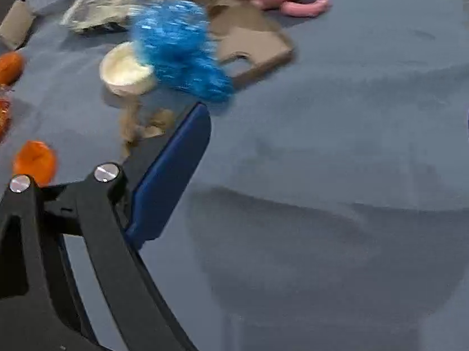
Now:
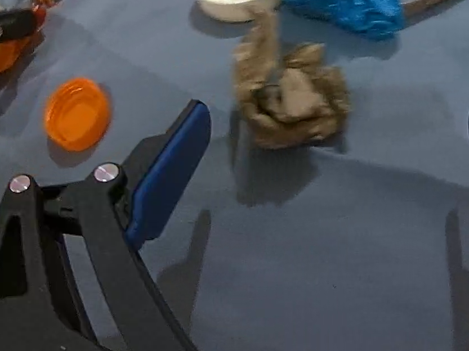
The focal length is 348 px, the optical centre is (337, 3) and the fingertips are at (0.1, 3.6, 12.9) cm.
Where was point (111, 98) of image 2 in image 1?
[55, 152]
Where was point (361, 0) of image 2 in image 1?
[199, 78]
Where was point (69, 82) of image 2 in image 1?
[27, 143]
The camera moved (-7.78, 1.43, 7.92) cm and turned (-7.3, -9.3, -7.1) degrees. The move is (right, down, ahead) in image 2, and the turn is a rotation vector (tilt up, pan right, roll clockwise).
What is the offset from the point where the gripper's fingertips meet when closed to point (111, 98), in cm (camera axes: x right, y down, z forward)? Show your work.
In image 1: (55, 152)
Lens distortion: too large to triangulate
Depth by eye ≈ 15.2 cm
Right of the camera ≈ -12.1 cm
Down from the camera ≈ 5.1 cm
Offset = (right, down, depth) − fingertips = (-12.1, 5.1, 15.2) − (0.1, 3.6, 12.9) = (-12.2, 1.5, 2.3) cm
Is that point where the fingertips would close? no
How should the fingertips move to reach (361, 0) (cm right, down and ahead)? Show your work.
In image 1: (199, 78)
Lens distortion: too large to triangulate
Depth by eye ≈ 17.8 cm
Right of the camera = (x − centre x) × depth / focal length = (361 − 337) × 17.8 / 348 = 1.2 cm
Down from the camera = (y − centre y) × depth / focal length = (0 − 3) × 17.8 / 348 = -0.2 cm
Offset = (right, down, depth) − fingertips = (1.2, -0.2, 17.8) − (0.1, 3.6, 12.9) = (1.1, -3.8, 4.9) cm
Is that point where the fingertips would close? no
